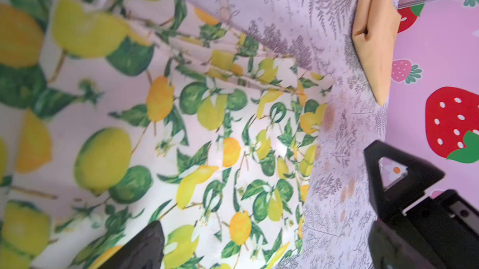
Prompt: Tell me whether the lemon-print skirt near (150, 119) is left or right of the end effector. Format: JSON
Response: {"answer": "left"}

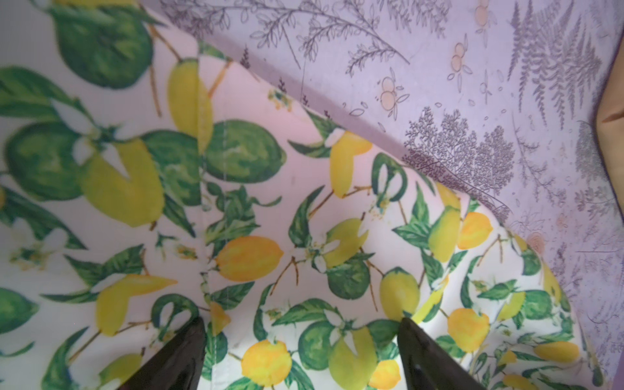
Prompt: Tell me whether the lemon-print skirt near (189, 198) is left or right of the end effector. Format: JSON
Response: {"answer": "left"}

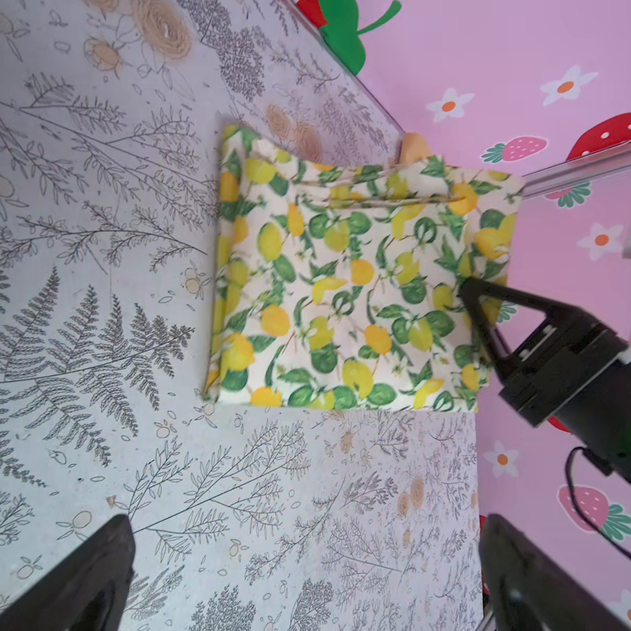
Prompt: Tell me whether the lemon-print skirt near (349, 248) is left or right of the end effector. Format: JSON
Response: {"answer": "right"}

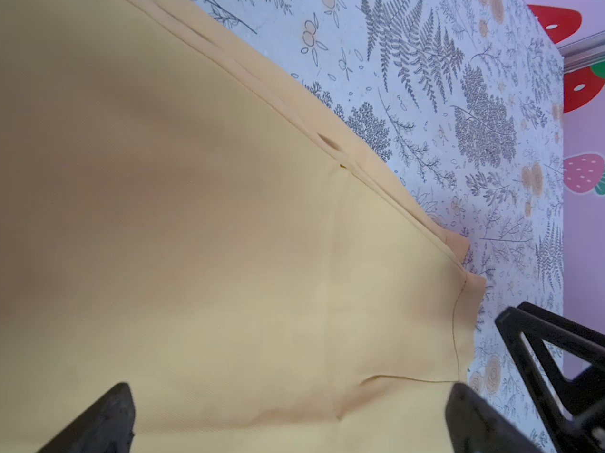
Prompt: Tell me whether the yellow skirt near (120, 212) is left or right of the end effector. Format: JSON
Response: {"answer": "left"}

